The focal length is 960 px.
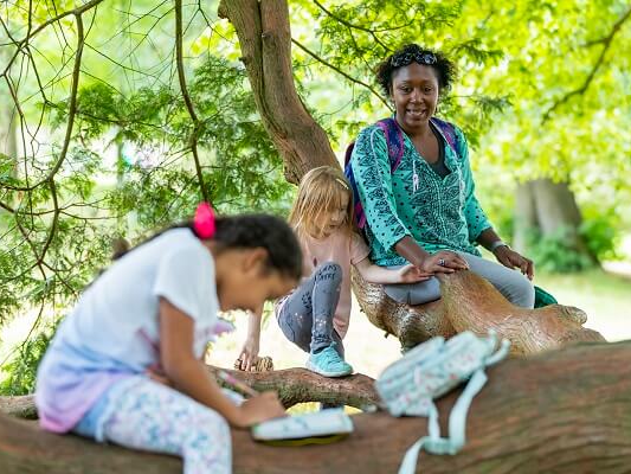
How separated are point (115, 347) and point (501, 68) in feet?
25.9

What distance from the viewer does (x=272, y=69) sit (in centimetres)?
490

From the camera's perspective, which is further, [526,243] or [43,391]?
[526,243]

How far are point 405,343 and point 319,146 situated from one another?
3.64 ft

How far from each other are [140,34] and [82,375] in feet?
10.5

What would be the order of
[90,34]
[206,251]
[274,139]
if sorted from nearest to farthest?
[206,251], [274,139], [90,34]

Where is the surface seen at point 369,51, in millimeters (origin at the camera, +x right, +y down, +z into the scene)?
(326, -1108, 5747)

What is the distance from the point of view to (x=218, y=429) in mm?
2380

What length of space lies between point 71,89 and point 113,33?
0.59m

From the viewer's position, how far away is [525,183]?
17.2 meters

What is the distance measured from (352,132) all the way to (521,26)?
12.8ft

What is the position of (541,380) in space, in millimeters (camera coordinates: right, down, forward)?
(622, 396, 2640)

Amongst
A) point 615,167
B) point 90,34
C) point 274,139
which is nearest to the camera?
point 274,139

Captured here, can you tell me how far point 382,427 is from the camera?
8.59ft

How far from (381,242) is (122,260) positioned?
1.86 metres

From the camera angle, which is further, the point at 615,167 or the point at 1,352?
the point at 615,167

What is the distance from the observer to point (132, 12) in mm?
5535

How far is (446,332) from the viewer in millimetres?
4373

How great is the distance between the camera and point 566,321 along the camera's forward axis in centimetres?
345

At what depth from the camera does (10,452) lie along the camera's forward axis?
2.33m

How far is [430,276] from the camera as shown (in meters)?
4.23

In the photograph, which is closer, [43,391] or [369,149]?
[43,391]

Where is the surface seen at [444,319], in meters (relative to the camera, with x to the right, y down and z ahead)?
(0.58, 0.37, 4.29)
